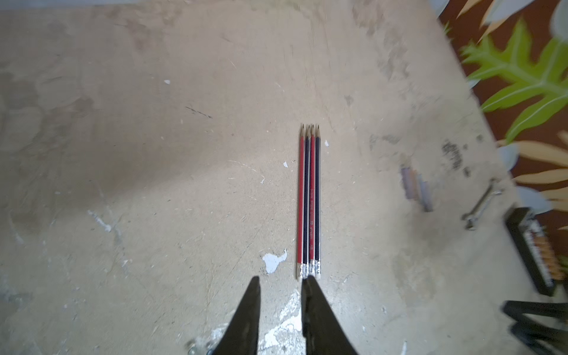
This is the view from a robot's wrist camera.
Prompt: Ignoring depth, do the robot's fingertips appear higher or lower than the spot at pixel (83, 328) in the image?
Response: Higher.

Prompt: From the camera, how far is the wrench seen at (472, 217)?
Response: Approximately 360 millimeters.

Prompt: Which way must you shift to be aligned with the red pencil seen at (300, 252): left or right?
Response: Right.

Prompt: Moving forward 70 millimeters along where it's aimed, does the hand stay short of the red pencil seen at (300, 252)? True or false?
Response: True.

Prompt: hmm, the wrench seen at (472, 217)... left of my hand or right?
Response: Right.

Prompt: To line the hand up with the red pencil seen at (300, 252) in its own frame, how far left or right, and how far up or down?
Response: 22 millimeters right, then 96 millimeters down.

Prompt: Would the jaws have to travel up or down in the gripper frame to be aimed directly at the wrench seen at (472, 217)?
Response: Down.

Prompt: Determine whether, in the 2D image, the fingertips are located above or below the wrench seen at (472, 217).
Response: Below.

